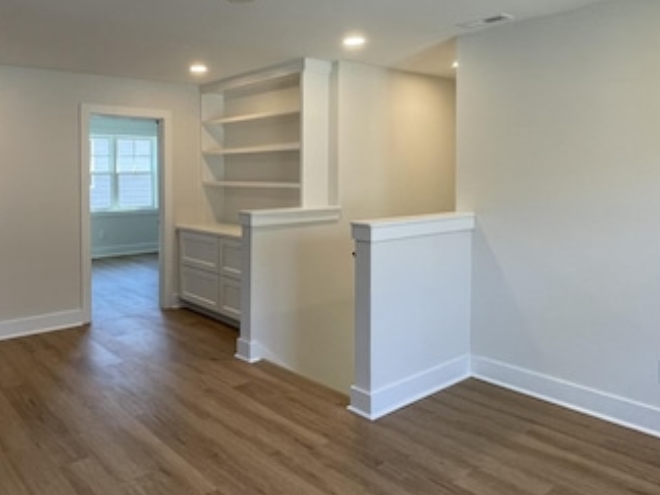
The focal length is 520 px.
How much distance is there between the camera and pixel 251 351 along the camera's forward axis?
3.98 m

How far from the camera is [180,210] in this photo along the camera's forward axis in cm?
526

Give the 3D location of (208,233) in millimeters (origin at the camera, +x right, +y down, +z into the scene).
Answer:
(-1204, -155, 4923)

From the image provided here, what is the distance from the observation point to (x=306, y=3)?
2788mm

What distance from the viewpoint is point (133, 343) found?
4230 mm

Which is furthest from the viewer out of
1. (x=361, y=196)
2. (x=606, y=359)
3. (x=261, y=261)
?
(x=361, y=196)

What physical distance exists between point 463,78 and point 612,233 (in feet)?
4.38

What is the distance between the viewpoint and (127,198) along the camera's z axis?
8944 millimetres

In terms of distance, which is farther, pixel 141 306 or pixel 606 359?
pixel 141 306

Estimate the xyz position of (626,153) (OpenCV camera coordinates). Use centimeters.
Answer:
(157, -55, 319)

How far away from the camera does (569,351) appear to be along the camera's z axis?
3.53 m

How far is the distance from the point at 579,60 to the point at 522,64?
32cm

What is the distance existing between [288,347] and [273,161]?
1.80 meters

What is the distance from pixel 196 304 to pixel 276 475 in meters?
2.93

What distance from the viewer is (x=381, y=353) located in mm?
3262

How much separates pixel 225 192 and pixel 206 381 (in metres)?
2.56

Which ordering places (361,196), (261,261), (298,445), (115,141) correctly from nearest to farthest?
(298,445) → (261,261) → (361,196) → (115,141)

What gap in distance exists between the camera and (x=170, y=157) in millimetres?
5072

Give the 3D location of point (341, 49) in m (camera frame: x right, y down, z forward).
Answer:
(0.05, -1.54, 3.98)

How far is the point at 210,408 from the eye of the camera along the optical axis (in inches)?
124

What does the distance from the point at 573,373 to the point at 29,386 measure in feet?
11.1

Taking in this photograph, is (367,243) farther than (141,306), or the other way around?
(141,306)

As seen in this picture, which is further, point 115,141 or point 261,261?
point 115,141
